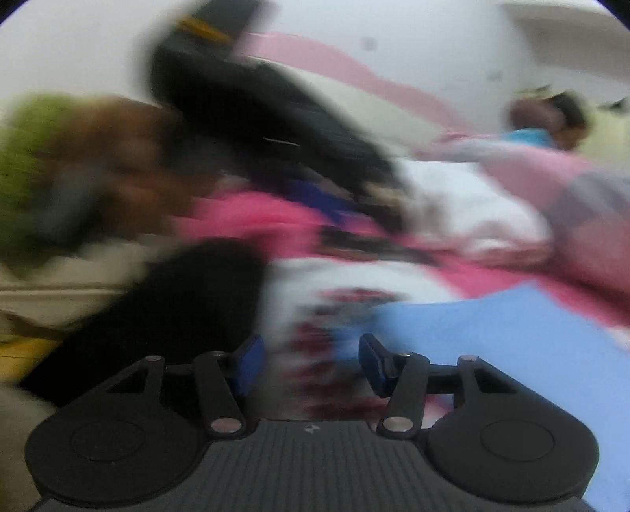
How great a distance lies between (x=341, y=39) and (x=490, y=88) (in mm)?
1280

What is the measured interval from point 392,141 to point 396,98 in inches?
9.06

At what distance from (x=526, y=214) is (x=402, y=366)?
0.480 metres

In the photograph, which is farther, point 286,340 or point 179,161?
point 286,340

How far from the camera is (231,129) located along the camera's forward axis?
118 millimetres

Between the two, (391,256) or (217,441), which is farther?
(391,256)

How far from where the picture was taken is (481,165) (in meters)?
0.567

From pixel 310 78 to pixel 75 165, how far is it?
1096mm

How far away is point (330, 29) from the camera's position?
93.9 centimetres

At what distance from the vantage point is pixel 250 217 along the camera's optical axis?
1.110 feet

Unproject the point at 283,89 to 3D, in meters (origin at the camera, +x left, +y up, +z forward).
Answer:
(0.012, 0.073, 0.104)

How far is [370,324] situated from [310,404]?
0.204ft

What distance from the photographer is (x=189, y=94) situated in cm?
10.4

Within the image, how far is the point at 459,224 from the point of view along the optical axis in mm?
377

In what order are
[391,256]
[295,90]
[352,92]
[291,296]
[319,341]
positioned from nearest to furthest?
[295,90] → [319,341] → [291,296] → [391,256] → [352,92]

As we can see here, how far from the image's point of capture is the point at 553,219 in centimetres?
42.6

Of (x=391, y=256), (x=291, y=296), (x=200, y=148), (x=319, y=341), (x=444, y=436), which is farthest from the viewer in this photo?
(x=391, y=256)

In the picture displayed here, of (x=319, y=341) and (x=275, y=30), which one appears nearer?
(x=319, y=341)

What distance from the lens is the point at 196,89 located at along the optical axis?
10.2 cm

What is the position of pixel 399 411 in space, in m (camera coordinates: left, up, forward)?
(-0.020, -0.033, 0.061)

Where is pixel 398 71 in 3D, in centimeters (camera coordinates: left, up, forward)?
(-41.8, 96.8, 115.5)

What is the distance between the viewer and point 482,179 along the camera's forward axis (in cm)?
51.4

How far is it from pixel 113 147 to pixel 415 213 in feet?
1.472
